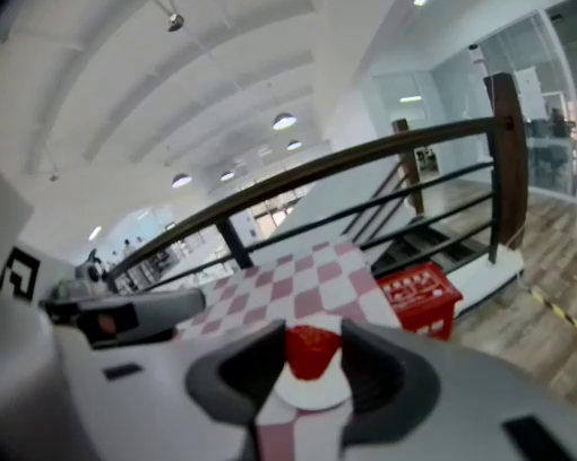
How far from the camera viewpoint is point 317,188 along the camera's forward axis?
86.08 inches

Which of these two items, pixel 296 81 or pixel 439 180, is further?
pixel 296 81

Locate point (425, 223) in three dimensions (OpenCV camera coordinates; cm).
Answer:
(65.0, -4.2, 65.4)

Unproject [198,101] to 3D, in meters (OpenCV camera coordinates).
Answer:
(-2.302, -3.192, 3.476)

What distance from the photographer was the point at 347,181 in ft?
6.872

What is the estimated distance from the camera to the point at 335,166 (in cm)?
60.6

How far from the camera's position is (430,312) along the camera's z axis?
0.382 meters

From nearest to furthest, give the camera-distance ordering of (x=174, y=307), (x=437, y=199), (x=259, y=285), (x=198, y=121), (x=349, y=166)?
(x=174, y=307)
(x=259, y=285)
(x=349, y=166)
(x=437, y=199)
(x=198, y=121)

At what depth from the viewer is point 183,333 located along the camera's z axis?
1.409 feet

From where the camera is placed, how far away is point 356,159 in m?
0.590

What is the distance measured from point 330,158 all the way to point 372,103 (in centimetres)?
308.1

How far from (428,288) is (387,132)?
3.254 m

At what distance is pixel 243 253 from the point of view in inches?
29.79

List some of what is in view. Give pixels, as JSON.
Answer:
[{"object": "red strawberry", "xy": [312, 349]}, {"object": "white plate", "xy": [310, 397]}]

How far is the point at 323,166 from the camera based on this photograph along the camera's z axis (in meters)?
0.609

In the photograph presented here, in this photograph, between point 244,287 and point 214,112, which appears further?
point 214,112

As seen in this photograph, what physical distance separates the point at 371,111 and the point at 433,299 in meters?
3.362

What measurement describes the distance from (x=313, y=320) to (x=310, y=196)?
6.740 feet
